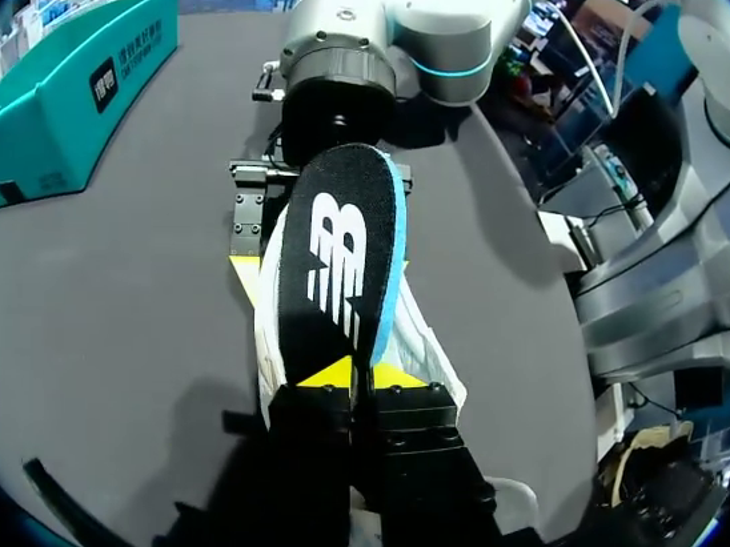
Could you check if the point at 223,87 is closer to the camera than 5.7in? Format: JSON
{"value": false}
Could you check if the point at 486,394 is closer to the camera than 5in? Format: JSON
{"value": false}
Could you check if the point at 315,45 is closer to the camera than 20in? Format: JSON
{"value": true}
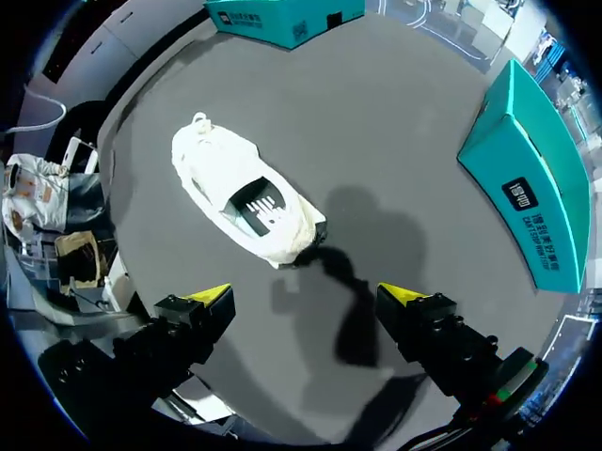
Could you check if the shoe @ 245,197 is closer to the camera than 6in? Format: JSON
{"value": false}
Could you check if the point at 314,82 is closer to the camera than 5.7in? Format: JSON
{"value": false}
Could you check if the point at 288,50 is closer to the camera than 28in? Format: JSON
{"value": true}
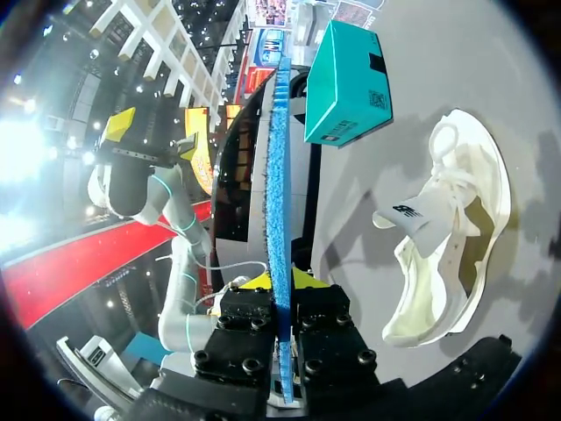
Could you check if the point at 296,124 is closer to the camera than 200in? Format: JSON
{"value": true}
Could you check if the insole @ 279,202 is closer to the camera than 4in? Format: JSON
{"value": true}
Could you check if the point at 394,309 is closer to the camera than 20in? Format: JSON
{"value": true}
